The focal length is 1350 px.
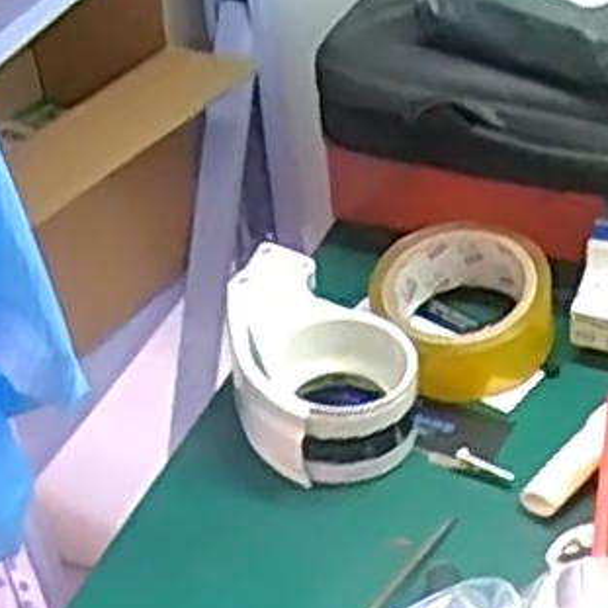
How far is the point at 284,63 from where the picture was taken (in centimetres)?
106.7

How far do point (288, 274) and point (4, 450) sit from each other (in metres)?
0.211

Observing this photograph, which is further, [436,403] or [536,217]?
[536,217]

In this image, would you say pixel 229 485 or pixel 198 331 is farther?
pixel 198 331

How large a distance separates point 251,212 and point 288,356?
0.375 m

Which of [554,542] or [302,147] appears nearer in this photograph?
[554,542]

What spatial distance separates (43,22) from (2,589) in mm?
374

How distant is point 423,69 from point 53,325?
0.304 m

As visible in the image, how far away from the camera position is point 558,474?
0.712 meters

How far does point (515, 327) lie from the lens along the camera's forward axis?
77.5 cm

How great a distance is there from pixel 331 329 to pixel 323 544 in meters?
0.124

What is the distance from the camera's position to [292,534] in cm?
71.3

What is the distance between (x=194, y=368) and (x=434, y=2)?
0.447 m

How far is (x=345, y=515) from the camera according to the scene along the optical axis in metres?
0.723

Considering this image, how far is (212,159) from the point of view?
3.549 feet

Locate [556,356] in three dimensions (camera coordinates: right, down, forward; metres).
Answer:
(0.150, 0.031, 0.799)

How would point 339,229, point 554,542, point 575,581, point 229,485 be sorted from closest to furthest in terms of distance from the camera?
point 575,581 → point 554,542 → point 229,485 → point 339,229

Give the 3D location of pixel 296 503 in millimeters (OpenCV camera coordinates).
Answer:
(-4, 109, 733)

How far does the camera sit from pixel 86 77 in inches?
41.62

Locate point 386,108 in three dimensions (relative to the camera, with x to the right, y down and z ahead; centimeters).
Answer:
(4.9, -11.5, 80.8)

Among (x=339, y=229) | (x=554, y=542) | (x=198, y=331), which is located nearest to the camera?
(x=554, y=542)

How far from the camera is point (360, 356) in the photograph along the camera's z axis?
30.06 inches

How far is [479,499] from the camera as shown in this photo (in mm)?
711
